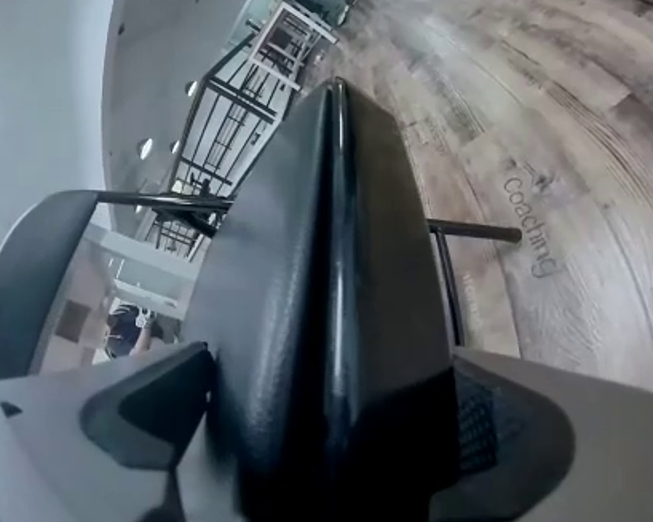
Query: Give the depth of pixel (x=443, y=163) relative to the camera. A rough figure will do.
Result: 0.56 m
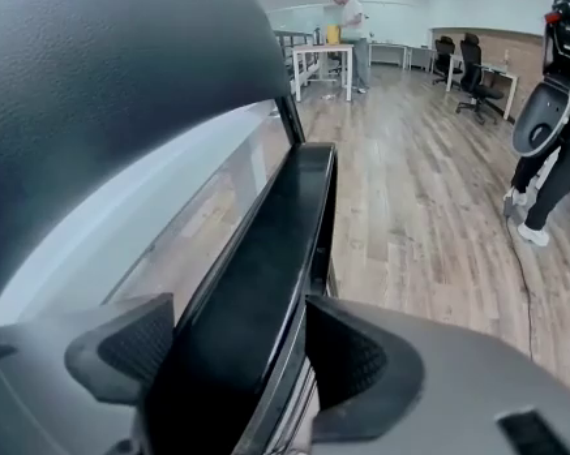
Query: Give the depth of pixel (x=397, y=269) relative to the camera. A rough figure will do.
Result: 0.90 m
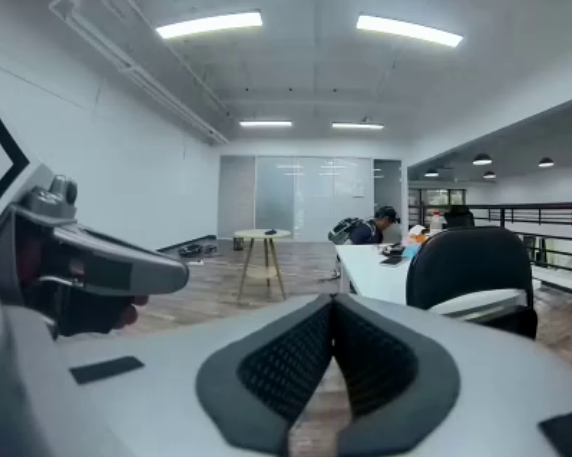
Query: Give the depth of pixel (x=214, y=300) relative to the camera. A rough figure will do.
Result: 2.43 m
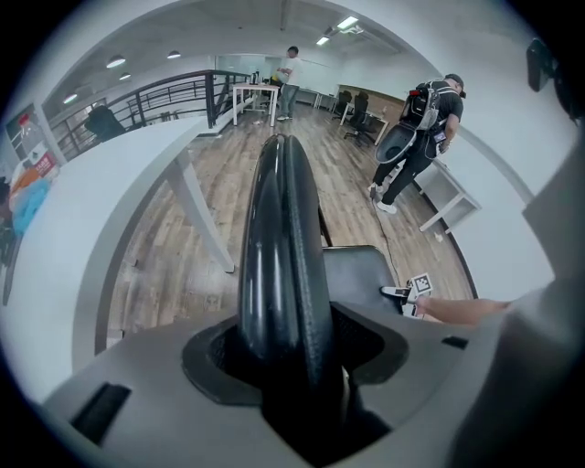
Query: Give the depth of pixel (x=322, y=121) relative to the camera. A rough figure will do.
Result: 3.36 m
